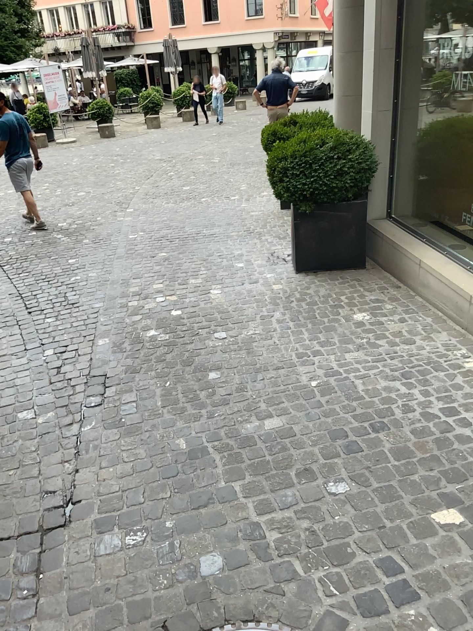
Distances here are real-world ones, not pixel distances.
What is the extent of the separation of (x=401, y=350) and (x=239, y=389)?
1.01 meters

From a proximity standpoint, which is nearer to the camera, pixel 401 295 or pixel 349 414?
pixel 349 414

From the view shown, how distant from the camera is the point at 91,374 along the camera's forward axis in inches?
128

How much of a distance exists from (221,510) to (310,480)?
15.3 inches

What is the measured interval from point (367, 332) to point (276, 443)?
1.23 metres

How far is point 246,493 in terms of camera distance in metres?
2.17

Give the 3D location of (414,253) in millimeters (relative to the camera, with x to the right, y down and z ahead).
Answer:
(1347, -413, 3973)

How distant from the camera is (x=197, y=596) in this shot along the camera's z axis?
5.75ft

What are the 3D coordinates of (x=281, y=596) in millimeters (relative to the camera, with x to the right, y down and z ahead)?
(148, 938, 1716)

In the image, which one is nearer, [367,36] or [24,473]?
[24,473]

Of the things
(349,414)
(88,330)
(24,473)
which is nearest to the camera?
(24,473)

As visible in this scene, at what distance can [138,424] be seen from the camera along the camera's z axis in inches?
107

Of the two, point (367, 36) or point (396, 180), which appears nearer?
point (367, 36)

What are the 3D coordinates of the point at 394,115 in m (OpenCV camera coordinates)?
(1.33, -1.62, 4.42)

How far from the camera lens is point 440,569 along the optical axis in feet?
5.73

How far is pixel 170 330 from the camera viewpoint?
147 inches

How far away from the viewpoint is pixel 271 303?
399 cm

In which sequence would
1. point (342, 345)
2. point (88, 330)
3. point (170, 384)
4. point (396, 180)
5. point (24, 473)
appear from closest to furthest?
1. point (24, 473)
2. point (170, 384)
3. point (342, 345)
4. point (88, 330)
5. point (396, 180)

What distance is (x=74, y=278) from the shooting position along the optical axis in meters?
4.89

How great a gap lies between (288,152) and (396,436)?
2701 millimetres

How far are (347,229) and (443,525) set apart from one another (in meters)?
2.91

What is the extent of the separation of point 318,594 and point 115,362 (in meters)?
2.04

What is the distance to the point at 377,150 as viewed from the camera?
448 cm
